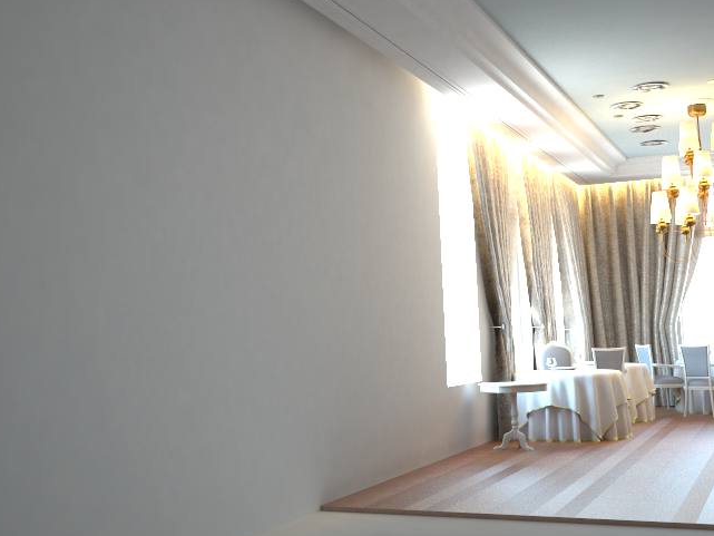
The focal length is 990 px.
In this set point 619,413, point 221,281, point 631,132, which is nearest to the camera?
point 221,281

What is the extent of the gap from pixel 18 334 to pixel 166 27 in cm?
243

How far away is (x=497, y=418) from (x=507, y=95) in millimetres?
4354

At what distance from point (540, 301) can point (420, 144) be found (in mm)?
5095

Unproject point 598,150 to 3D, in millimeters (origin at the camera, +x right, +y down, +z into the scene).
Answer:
(3881, -1884, 15926)

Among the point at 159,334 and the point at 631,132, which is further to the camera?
the point at 631,132

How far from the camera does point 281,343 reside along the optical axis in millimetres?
7667

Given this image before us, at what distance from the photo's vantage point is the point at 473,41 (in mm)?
9574

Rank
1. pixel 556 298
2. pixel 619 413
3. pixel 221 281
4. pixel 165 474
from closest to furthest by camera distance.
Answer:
pixel 165 474, pixel 221 281, pixel 619 413, pixel 556 298

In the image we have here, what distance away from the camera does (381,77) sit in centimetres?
1001

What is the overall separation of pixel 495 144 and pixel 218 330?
754 cm

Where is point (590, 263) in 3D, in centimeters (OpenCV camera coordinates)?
(431, -9, 1839)

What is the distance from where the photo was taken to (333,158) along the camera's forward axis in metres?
8.79

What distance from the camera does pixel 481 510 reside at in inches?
304

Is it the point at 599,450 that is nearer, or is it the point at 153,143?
the point at 153,143

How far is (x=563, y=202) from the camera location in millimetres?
16977

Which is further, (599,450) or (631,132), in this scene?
(631,132)

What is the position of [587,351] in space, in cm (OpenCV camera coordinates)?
(395, 142, 1720)

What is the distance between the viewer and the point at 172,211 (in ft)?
20.9

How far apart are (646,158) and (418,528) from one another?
11.5 meters

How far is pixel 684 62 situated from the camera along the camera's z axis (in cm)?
1118

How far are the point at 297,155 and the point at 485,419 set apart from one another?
18.8ft

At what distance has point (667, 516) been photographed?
288 inches
